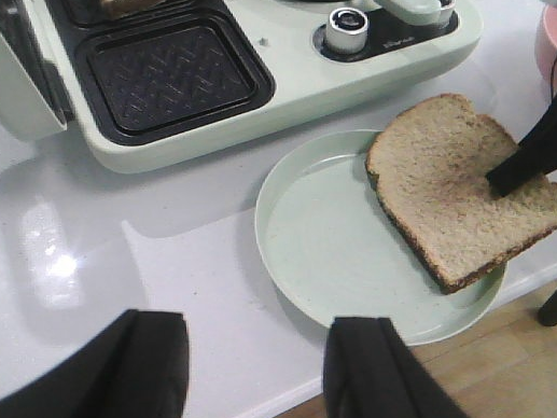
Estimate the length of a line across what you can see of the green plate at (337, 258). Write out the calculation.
True span: about 17.7 cm
Opposite edges: (280, 160), (446, 337)
Span in pixels = sqrt((446 - 280)^2 + (337 - 160)^2) = 243 px
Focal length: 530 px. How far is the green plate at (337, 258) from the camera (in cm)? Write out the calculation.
Distance = focal length * true span / span in pixels = 530 * 17.7 / 243 = 38.6 cm
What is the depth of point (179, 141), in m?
0.381
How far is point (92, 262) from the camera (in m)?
0.390
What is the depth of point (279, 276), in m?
0.379
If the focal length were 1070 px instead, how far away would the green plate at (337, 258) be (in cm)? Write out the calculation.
Distance = focal length * true span / span in pixels = 1070 * 17.7 / 243 = 77.9 cm
